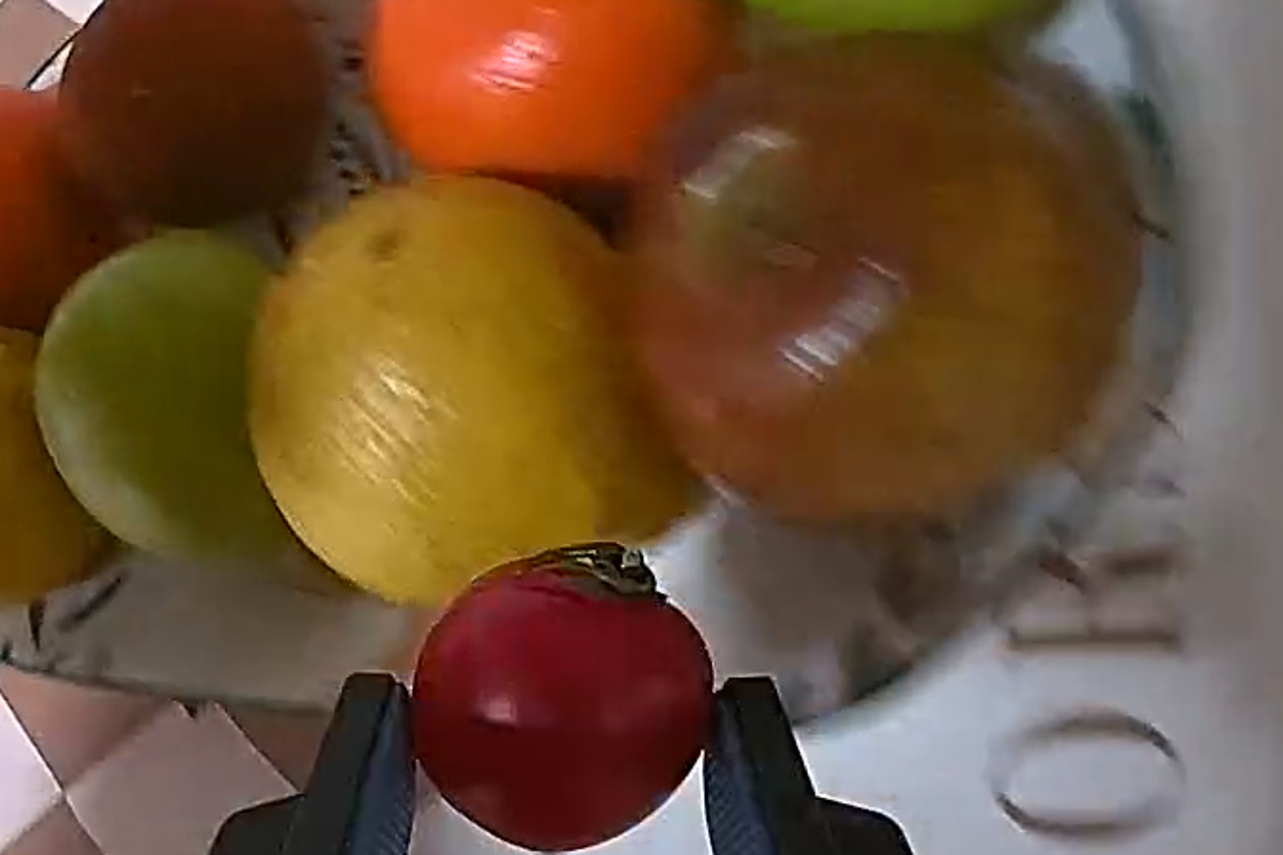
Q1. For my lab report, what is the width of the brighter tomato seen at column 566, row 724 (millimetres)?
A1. Maybe 32 mm.

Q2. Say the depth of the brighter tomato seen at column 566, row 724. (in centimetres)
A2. The brighter tomato seen at column 566, row 724 sits about 11.4 cm away.

